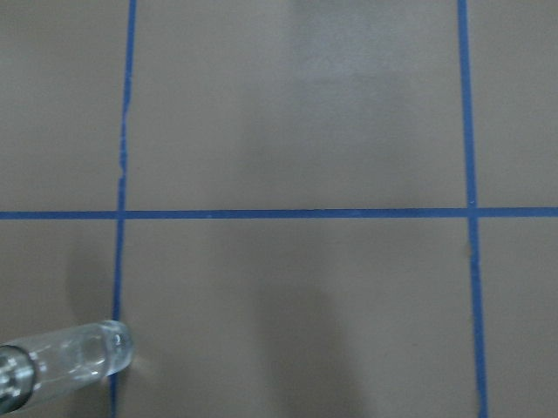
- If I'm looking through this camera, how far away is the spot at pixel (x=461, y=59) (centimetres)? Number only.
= 44.5
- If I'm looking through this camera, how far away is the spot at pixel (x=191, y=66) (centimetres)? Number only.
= 49.6
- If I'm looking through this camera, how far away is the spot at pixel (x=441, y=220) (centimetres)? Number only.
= 42.9
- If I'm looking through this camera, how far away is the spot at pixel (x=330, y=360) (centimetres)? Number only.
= 43.1
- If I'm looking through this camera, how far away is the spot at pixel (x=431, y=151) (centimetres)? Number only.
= 43.9
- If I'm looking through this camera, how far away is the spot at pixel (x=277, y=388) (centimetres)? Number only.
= 43.6
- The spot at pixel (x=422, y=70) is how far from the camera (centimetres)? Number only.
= 45.0
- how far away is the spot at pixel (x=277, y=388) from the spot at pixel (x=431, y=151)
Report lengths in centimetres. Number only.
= 30.7
